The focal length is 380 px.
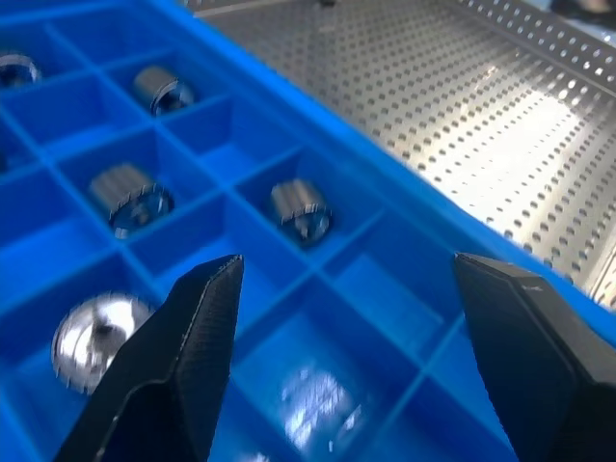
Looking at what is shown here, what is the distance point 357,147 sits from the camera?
17.6cm

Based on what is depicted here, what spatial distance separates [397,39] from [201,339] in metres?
0.434

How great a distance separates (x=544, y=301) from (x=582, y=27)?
20.74 inches

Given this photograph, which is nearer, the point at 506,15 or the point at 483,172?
the point at 483,172

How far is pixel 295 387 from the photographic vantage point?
0.152 m

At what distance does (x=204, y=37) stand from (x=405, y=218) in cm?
15.4

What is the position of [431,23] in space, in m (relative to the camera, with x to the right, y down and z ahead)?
(0.154, -0.258, 0.461)

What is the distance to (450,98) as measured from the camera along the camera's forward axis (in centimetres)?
35.5

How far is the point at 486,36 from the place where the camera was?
467 mm

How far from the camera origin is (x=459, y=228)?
0.154 metres

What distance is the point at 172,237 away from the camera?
165 mm

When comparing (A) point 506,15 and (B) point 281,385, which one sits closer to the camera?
(B) point 281,385

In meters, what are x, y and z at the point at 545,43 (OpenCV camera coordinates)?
(0.294, -0.232, 0.457)

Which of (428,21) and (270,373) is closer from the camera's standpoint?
(270,373)

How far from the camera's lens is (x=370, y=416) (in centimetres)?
15.0

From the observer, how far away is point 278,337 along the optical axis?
162mm

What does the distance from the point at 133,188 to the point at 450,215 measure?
0.138 m

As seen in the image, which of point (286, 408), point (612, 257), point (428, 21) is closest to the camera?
point (286, 408)

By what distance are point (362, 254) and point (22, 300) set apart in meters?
0.143

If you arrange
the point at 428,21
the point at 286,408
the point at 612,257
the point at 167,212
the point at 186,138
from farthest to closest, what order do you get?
the point at 428,21, the point at 612,257, the point at 186,138, the point at 167,212, the point at 286,408

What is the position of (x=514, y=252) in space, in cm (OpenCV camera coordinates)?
(8.3, 0.8, 14.9)

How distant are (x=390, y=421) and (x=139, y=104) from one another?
210 millimetres

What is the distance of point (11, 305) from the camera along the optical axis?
0.412 feet
